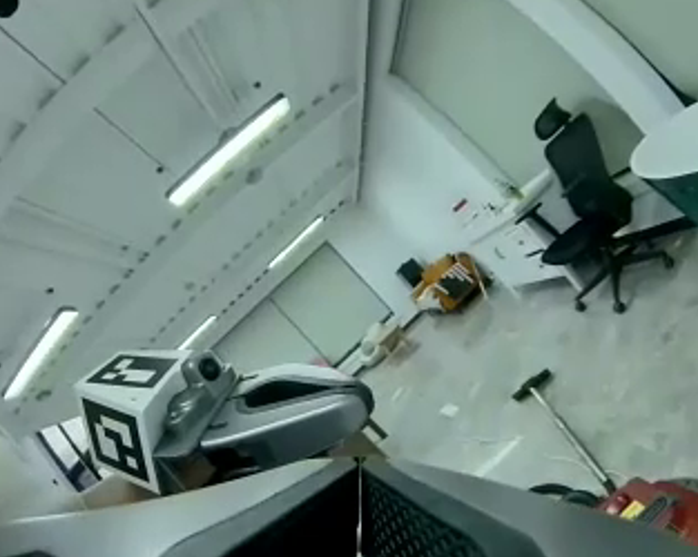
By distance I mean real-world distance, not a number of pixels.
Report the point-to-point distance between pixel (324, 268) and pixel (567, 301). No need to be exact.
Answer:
3.4 m
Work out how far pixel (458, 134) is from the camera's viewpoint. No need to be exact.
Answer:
3.0 m
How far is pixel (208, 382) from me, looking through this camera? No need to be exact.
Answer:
0.2 m
